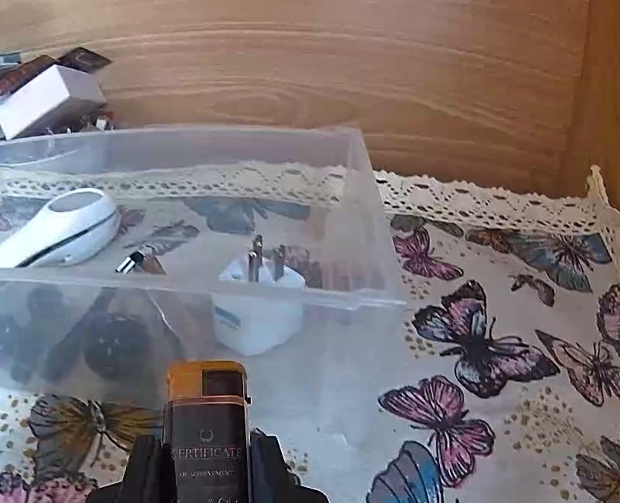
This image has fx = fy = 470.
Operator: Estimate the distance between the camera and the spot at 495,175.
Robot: Approximately 414 millimeters
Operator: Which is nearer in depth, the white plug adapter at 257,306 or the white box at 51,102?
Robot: The white plug adapter
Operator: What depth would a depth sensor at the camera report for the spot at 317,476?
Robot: Approximately 163 millimeters
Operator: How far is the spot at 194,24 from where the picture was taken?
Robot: Approximately 361 millimeters
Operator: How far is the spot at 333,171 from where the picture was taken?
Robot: Approximately 289 millimeters
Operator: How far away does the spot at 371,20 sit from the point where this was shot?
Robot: Approximately 354 millimeters
